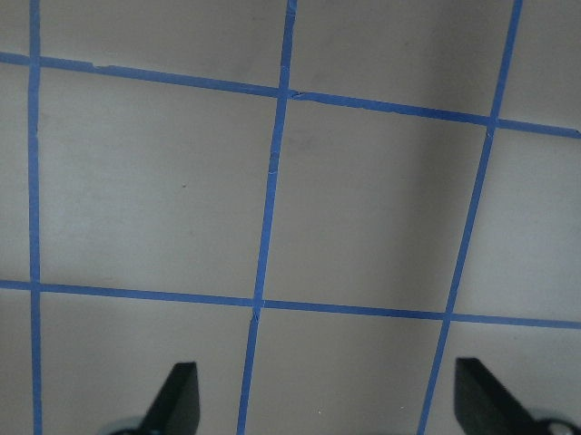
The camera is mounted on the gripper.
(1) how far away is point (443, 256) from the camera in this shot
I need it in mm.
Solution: 505 mm.
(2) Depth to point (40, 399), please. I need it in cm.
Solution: 49.4 cm.
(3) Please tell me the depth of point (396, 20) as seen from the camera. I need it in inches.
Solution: 17.2 in.
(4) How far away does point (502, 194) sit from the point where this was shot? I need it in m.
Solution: 0.494 m.
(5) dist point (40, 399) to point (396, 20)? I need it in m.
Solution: 0.590 m.
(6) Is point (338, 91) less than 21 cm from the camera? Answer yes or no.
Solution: No.
